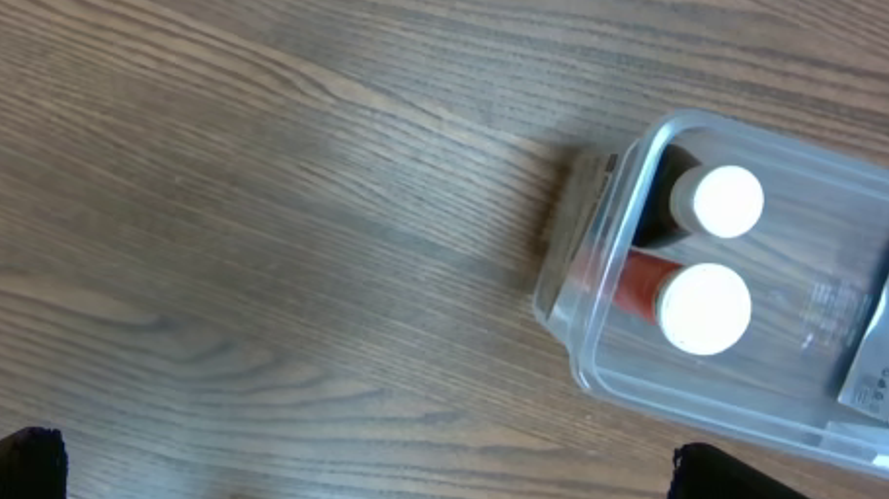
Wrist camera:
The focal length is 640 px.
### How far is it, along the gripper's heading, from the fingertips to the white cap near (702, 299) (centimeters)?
12.8 cm

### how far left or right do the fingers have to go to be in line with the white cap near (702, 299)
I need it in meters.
right 0.124 m

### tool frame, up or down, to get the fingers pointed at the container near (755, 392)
down

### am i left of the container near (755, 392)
yep

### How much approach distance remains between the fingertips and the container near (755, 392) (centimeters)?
24.1 cm

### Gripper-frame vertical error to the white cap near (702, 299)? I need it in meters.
down 0.048 m

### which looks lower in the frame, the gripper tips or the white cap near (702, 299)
the gripper tips

